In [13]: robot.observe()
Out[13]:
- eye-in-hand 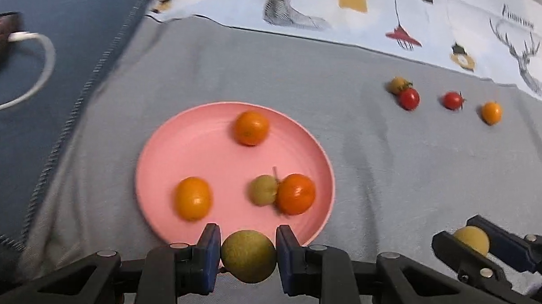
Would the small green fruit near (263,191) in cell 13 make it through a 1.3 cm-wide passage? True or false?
false
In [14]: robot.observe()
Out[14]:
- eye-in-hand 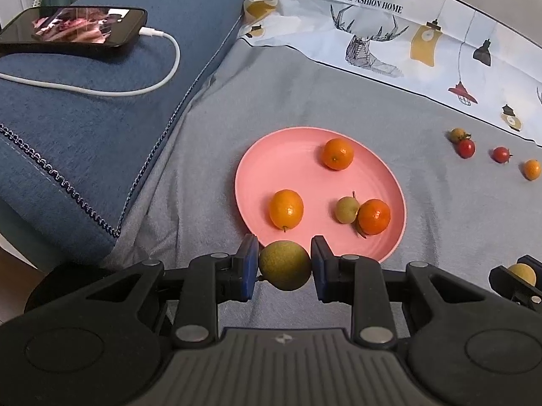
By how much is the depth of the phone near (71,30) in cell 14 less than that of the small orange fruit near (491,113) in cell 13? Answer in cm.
22.3 cm
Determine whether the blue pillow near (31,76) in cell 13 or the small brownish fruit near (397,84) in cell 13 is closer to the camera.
the blue pillow
